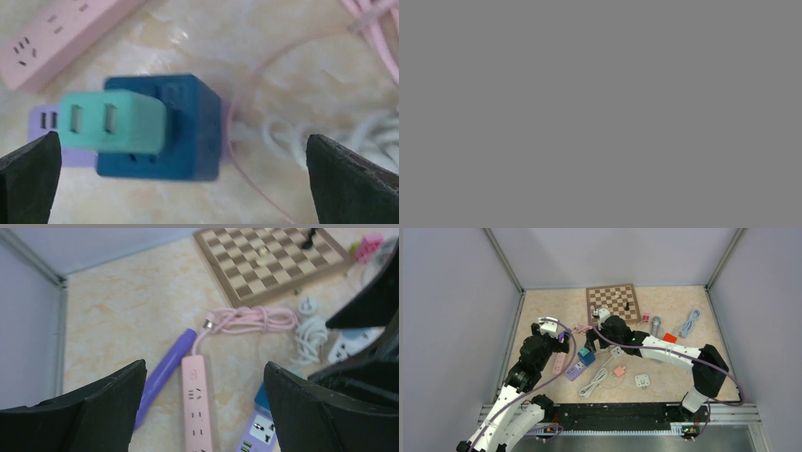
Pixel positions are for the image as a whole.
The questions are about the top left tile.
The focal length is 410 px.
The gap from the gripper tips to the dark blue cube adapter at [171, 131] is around 7.0 centimetres.
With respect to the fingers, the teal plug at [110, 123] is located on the left.
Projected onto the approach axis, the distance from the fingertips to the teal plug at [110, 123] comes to 2.5 centimetres.
